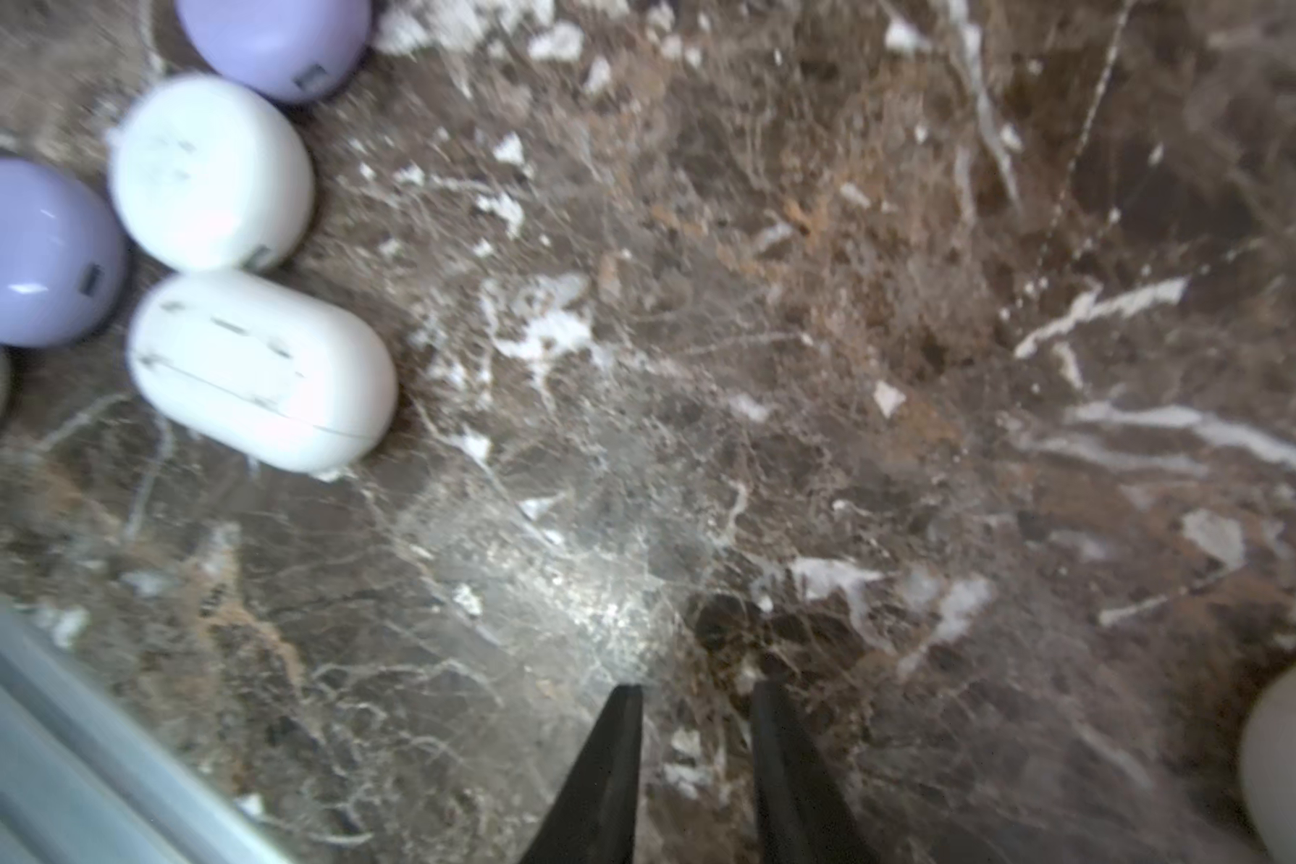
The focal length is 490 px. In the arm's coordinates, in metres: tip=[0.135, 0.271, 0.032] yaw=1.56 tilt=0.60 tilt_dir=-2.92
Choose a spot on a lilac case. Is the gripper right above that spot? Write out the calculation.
Lilac case: at (287, 46)
Where the gripper would land: (706, 673)
Error right in the image ≈ -0.108 m
Error up in the image ≈ 0.148 m
Image right, in the arm's axes = (cos(yaw), sin(yaw)) = (cos(1.56), sin(1.56)) = (0.011, 1.000)
Image up, in the arm's axes = (-sin(yaw), cos(yaw)) = (-1.000, 0.011)
Move = error right × image right + error up × image up = -0.108 × (0.011, 1.000) + 0.148 × (-1.000, 0.011) = (-0.149, -0.106) m
Goal = tip + move = (0.135, 0.271) + (-0.149, -0.106) = (-0.014, 0.165) m
Distance to move = √((-0.149)² + (-0.106)²) = 0.183 m
Lined up (within 0.02 m)? 0.183 ≥ 0.02, so no
